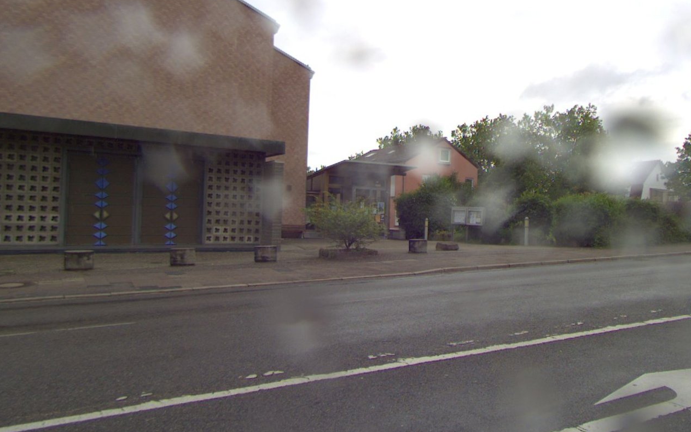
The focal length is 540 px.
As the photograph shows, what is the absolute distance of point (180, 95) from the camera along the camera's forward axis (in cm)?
2326

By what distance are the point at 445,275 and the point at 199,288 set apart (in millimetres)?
5091

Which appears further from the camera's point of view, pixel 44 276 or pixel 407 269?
pixel 407 269

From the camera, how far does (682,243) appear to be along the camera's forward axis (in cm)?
2039

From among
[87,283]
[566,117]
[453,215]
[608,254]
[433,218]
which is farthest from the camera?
[566,117]

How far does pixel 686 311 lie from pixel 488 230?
17582mm

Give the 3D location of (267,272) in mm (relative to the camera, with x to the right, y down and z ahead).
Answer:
(-1734, 1226, 12332)

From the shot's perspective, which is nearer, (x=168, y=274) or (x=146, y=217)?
(x=168, y=274)

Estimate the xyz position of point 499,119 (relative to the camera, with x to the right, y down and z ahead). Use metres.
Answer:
(22.18, -13.33, 75.70)

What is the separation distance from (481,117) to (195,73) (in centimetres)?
5908

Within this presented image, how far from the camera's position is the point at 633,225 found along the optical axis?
71.3 ft

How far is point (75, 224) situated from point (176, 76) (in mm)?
7782

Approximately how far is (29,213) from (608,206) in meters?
20.9

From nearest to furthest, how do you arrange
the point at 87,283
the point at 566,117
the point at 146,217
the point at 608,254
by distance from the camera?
1. the point at 87,283
2. the point at 608,254
3. the point at 146,217
4. the point at 566,117

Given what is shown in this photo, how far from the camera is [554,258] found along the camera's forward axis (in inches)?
621

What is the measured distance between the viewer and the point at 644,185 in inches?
2641

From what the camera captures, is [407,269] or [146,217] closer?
[407,269]

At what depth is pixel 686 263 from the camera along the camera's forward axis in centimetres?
1324

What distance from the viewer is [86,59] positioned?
2159 cm

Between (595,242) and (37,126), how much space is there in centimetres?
1968

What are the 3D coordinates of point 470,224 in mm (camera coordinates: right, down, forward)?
(6272, 416, 26652)

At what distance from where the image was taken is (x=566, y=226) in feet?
67.9

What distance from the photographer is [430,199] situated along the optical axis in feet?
95.6
